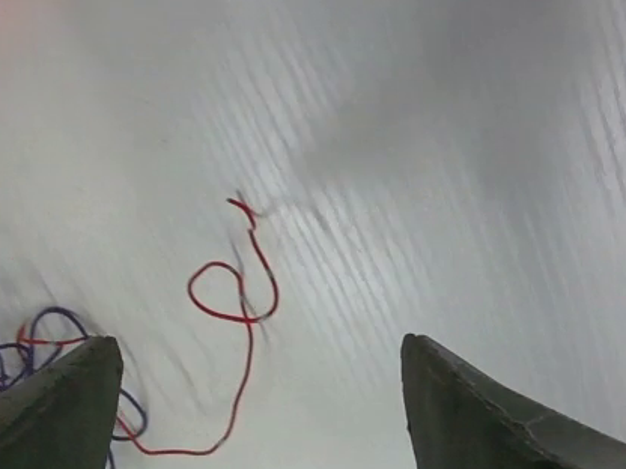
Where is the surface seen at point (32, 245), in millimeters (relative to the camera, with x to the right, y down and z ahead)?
(-106, 4, 238)

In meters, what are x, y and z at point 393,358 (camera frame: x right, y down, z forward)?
(0.026, 0.041, 0.216)

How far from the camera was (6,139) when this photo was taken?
0.733ft

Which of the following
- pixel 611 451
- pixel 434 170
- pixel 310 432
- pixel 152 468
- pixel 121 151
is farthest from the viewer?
pixel 152 468

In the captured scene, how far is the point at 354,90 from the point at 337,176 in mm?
26

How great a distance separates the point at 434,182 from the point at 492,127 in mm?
22

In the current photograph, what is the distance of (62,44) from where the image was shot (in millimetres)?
205

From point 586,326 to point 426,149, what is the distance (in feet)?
0.23

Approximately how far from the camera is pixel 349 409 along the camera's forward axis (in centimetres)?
22.8

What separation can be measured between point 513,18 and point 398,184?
2.06 inches

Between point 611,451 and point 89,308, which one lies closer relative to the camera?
point 611,451

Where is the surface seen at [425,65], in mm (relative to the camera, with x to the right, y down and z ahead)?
(29, -45, 180)

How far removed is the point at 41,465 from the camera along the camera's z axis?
0.09m

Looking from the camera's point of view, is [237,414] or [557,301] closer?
[557,301]

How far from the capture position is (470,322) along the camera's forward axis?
204 mm

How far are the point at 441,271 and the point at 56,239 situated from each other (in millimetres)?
138

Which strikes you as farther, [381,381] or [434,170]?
[381,381]

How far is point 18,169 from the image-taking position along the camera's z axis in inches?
8.95

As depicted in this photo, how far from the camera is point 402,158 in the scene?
0.19 m

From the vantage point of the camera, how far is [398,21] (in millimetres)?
177

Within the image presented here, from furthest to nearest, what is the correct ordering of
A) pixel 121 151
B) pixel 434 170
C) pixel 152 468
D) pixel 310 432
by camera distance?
pixel 152 468, pixel 310 432, pixel 121 151, pixel 434 170

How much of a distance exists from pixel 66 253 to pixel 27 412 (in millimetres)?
153

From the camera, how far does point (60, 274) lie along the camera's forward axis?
240 mm
